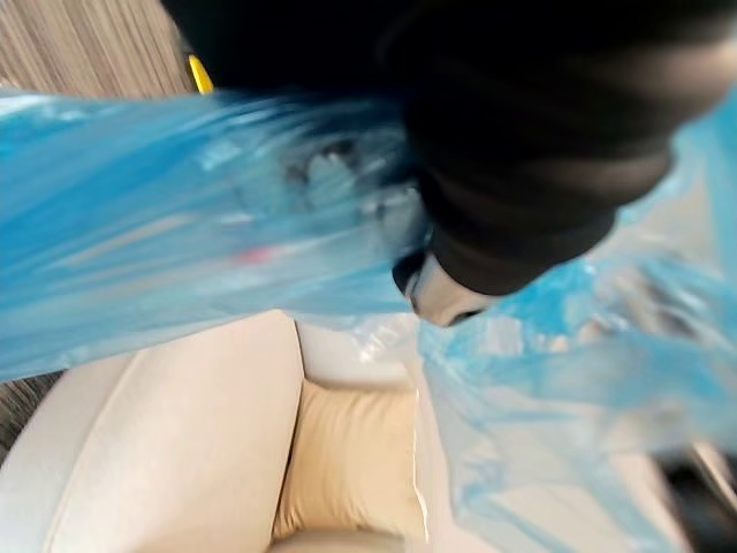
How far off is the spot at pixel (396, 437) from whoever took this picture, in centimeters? 87.4 cm
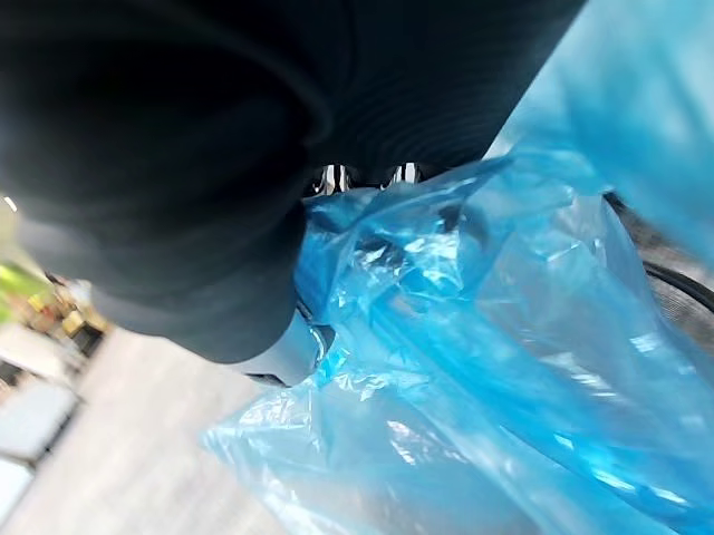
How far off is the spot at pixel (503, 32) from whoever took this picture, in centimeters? 5.6 cm
